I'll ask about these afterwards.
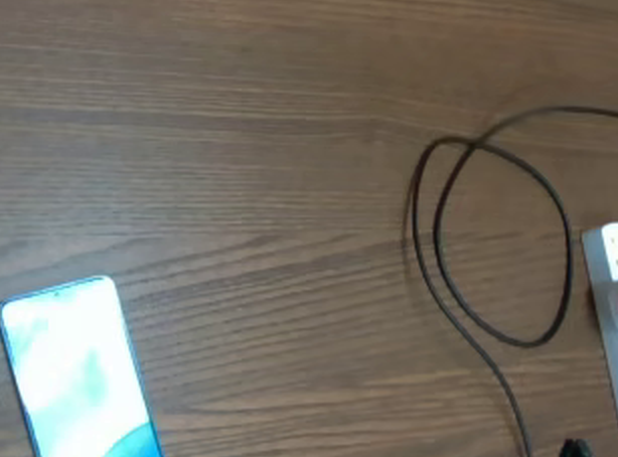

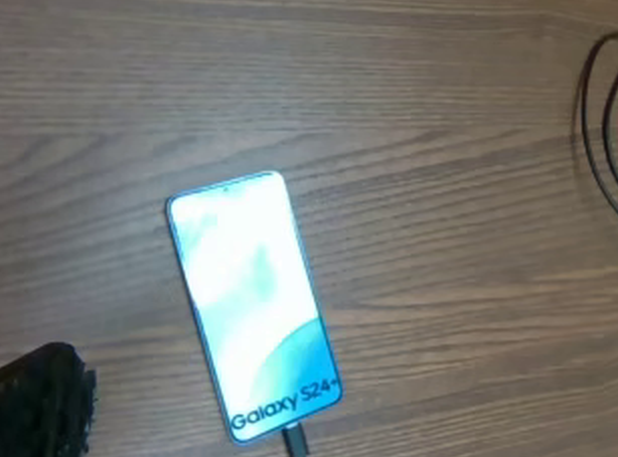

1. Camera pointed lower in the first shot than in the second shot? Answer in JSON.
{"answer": "no"}
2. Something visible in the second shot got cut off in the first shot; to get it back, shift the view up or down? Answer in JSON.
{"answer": "down"}
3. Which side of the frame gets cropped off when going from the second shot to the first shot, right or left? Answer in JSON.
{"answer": "left"}
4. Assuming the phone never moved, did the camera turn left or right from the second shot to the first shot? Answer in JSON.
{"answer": "right"}
